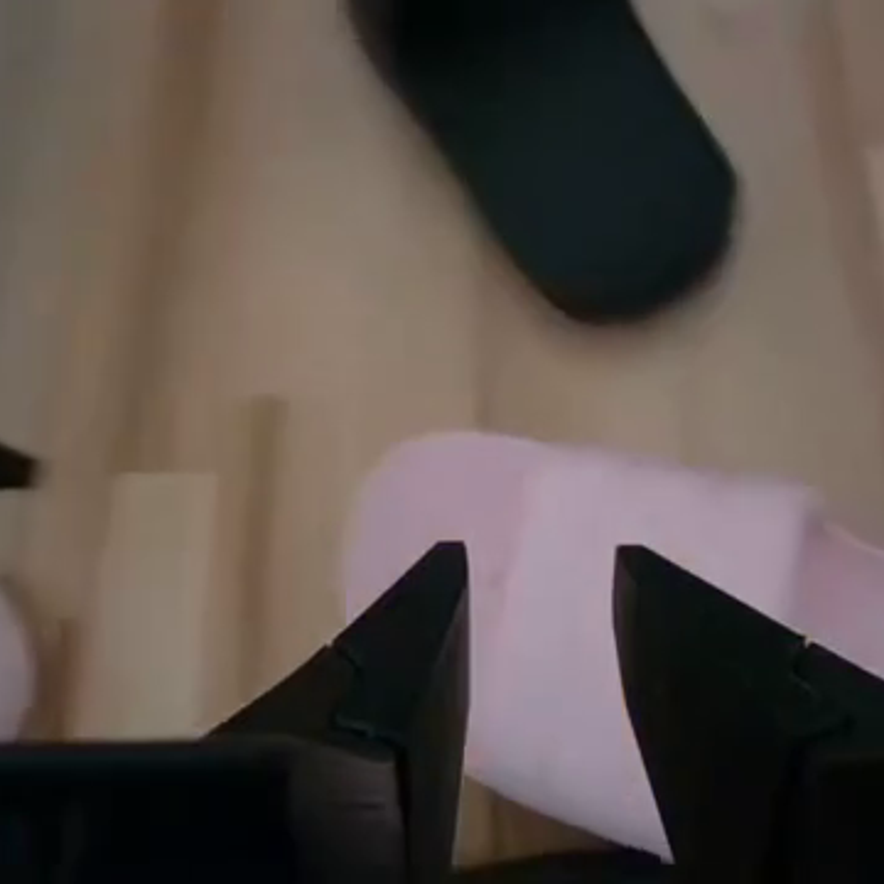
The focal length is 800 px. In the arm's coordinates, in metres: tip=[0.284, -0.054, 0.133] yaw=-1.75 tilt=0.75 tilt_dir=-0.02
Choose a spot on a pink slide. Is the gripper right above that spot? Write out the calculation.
Pink slide: pixel (568, 602)
Going straight down, the gripper lands at: (570, 672)
Offset right in the image ≈ 0.001 m
Offset up in the image ≈ 0.016 m
Image right, in the arm's axes = (cos(yaw), sin(yaw)) = (cos(-1.75), sin(-1.75)) = (-0.178, -0.984)
Image up, in the arm's axes = (-sin(yaw), cos(yaw)) = (0.984, -0.178)
Move = offset right × image right + offset up × image up = 0.001 × (-0.178, -0.984) + 0.016 × (0.984, -0.178) = (0.016, -0.004) m
New position = tip + move = (0.284, -0.054) + (0.016, -0.004) = (0.300, -0.058) m
Length of the move = √(0.016² + (-0.004)²) = 0.016 m
Lined up (within 0.02 m)? 0.016 < 0.02, so yes
